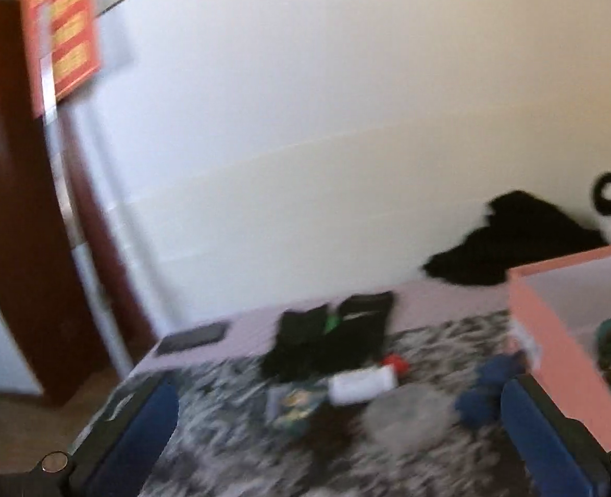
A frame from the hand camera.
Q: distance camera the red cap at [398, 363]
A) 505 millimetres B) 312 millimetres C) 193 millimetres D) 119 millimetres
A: A
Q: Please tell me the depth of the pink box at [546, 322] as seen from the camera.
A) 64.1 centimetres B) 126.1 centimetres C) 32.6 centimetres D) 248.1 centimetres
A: C
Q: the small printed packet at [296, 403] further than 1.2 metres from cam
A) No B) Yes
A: A
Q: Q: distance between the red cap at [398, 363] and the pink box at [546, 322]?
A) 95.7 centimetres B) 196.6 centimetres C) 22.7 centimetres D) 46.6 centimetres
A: C
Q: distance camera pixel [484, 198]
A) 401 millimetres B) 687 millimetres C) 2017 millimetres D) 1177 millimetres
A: B
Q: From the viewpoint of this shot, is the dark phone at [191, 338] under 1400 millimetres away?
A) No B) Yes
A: B
